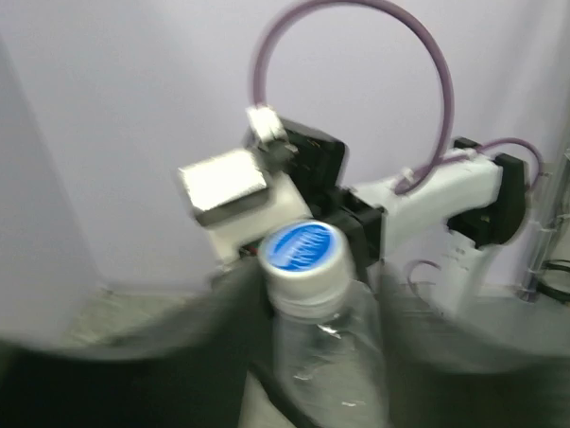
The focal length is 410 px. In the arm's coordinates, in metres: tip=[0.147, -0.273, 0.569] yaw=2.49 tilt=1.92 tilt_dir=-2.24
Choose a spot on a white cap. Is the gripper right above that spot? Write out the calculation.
White cap: pixel (305, 258)
Spot straight below the gripper: (319, 268)
Gap right in the image ≈ -0.004 m
Gap up in the image ≈ -0.004 m
Image right, in the arm's axes = (cos(yaw), sin(yaw)) = (cos(2.49), sin(2.49)) = (-0.795, 0.606)
Image up, in the arm's axes = (-sin(yaw), cos(yaw)) = (-0.606, -0.795)
Move = gap right · image right + gap up · image up = -0.004 · (-0.795, 0.606) + (-0.004) · (-0.606, -0.795) = (0.006, 0.001) m
New position = tip + move = (0.147, -0.273) + (0.006, 0.001) = (0.153, -0.272) m
Distance to move = √(0.006² + 0.001²) = 0.006 m
Lined up (within 0.02 m)? 0.006 < 0.02, so yes
